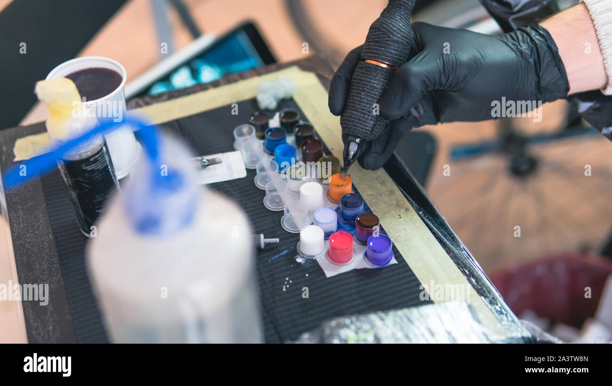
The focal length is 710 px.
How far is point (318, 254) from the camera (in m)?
0.466
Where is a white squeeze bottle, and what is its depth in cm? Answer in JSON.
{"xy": [173, 259], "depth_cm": 36.0}
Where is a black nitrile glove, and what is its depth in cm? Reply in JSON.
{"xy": [457, 81], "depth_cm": 49.8}
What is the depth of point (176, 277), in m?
0.359
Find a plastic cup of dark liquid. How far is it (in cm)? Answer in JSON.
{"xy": [104, 102], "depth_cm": 46.6}
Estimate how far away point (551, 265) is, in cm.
72.0
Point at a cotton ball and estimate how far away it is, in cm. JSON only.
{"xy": [274, 92], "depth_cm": 57.2}
